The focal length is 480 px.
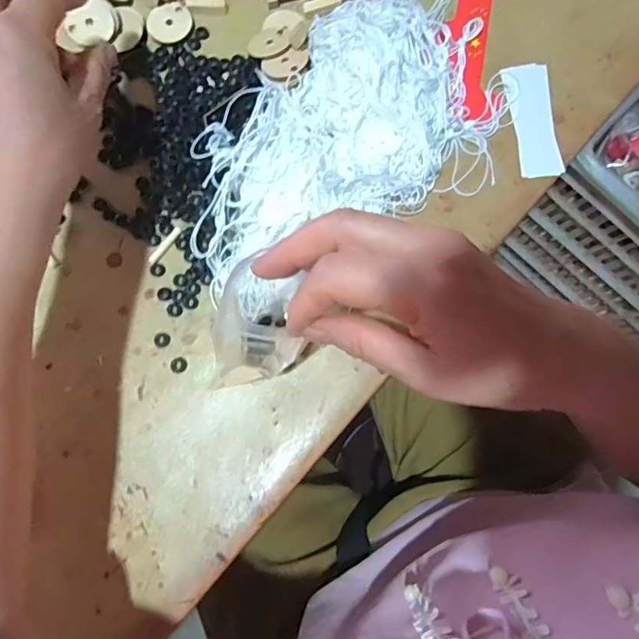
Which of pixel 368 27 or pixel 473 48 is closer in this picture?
pixel 368 27

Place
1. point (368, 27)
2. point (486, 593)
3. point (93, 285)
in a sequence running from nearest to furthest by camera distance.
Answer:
point (486, 593), point (368, 27), point (93, 285)

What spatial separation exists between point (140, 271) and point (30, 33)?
0.15 metres

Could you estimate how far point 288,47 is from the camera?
342mm

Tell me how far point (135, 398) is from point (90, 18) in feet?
0.92

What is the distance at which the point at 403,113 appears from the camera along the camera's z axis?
1.039 ft

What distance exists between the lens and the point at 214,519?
32.2cm

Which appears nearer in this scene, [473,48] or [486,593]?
[486,593]

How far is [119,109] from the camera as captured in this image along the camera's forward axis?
0.36 metres

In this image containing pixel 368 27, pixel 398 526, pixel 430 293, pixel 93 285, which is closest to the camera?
pixel 430 293

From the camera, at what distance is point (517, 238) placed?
65.2 cm

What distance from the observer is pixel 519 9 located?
355 mm

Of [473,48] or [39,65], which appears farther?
[473,48]

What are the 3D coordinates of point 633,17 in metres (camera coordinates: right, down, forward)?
(0.242, -0.234, 0.346)

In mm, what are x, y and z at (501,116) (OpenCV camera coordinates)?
(136, -152, 343)

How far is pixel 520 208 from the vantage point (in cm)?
33.7

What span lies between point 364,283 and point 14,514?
8.00 inches

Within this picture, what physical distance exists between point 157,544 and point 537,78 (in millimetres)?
422

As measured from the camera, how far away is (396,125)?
31.8cm

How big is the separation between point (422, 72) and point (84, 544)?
1.276 ft

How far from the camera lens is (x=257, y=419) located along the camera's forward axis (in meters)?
0.33

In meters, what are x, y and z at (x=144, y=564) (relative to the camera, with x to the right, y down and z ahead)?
(-0.110, 0.154, 0.323)

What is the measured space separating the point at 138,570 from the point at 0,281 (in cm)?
20.2
